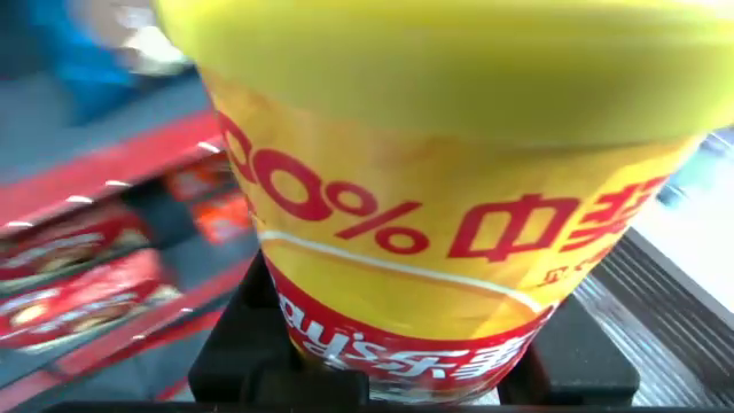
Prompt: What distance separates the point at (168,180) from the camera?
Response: Close to 0.740m.

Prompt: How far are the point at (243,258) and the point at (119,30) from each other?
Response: Around 0.448m.

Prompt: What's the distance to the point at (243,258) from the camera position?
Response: Depth: 0.700m.

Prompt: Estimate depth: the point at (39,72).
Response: The point at (39,72) sits about 0.361m away.

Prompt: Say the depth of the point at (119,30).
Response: Approximately 0.333m.

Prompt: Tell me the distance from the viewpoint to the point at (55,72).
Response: 0.360m from the camera.

